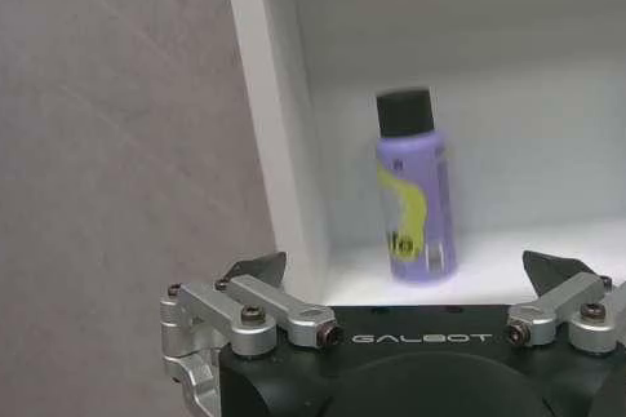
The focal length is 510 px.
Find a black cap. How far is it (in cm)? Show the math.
Location: (404, 111)
Endpoints: (378, 116), (432, 109)
Apparent size = √((432 − 378)² + (116 − 109)²) = 54 px
Real size ≈ 3.3 cm
Depth = focal length × real size / apparent size = 510 × 3.3 / 54 = 31.2 cm
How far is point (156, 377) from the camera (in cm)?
44.4
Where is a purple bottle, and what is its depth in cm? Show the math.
Location: (409, 147)
Endpoints: (405, 91), (423, 280)
Apparent size = √((423 − 405)² + (280 − 91)²) = 190 px
Real size ≈ 11.8 cm
Depth = focal length × real size / apparent size = 510 × 11.8 / 190 = 31.7 cm
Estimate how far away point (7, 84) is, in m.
0.388
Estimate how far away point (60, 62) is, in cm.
38.2
